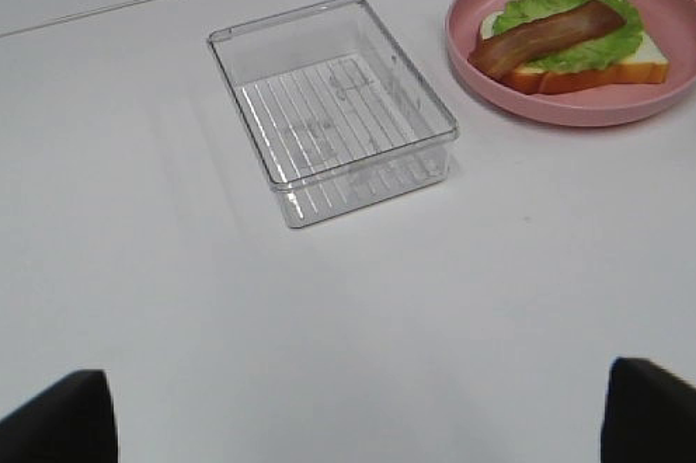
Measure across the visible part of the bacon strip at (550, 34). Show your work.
True size ≈ 12.3 cm
Endpoints: (474, 66), (612, 9)
Size in the image = √((612 - 474)² + (66 - 9)²) = 149 px
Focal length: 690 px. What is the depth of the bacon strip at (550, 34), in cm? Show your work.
Depth = focal length × true size / size in the image = 690 × 12.3 / 149 = 57.0 cm
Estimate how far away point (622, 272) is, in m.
0.44
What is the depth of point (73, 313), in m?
0.44
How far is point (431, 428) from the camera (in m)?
0.38
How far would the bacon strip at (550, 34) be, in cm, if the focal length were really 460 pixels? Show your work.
Depth = focal length × true size / size in the image = 460 × 12.3 / 149 = 38.0 cm
